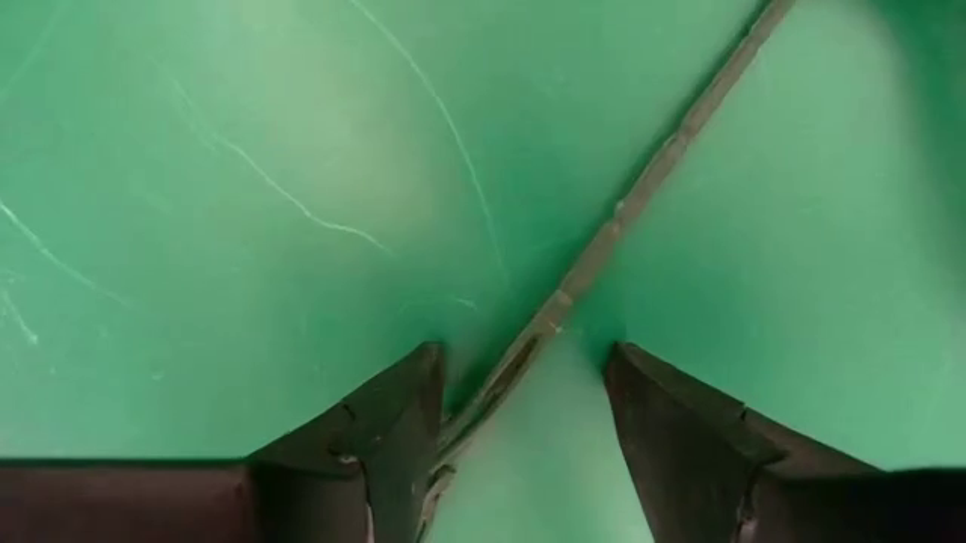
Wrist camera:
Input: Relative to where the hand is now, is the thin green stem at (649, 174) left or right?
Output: right
